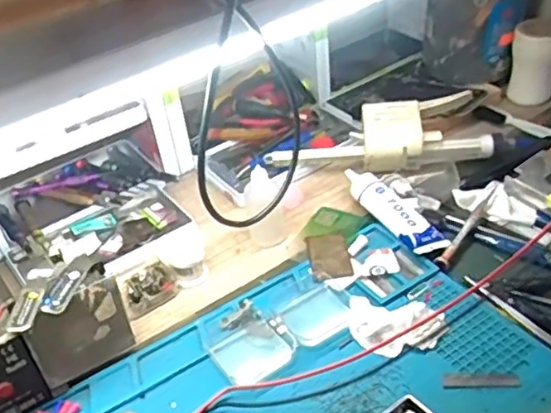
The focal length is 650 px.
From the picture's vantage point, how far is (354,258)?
0.607m

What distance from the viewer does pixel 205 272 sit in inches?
24.43

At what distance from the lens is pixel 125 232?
2.233ft

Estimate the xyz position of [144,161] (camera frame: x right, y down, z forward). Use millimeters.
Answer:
(-151, -49, 763)

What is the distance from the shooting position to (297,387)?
1.624 ft

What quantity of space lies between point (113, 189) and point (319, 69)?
28.5 cm

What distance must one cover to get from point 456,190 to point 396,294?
138 millimetres

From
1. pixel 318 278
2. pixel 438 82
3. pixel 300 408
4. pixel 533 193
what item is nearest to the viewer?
pixel 300 408

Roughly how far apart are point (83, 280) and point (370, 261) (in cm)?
25.8

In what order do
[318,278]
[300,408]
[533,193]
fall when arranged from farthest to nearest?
[533,193] → [318,278] → [300,408]

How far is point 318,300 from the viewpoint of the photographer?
569 millimetres

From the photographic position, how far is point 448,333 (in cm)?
52.7

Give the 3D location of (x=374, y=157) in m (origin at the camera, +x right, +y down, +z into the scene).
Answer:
(0.103, -0.049, 0.702)

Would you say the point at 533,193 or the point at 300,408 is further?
the point at 533,193

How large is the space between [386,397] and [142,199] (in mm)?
369

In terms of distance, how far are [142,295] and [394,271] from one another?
0.231 meters

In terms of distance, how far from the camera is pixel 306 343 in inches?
21.03

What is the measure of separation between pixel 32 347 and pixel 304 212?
312 mm

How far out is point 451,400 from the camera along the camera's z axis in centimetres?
47.7

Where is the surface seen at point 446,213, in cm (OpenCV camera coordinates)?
(16.5, 0.8, 64.1)

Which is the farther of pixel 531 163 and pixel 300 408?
pixel 531 163

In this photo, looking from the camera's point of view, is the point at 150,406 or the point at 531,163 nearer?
the point at 150,406

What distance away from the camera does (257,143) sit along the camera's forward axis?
2.541ft
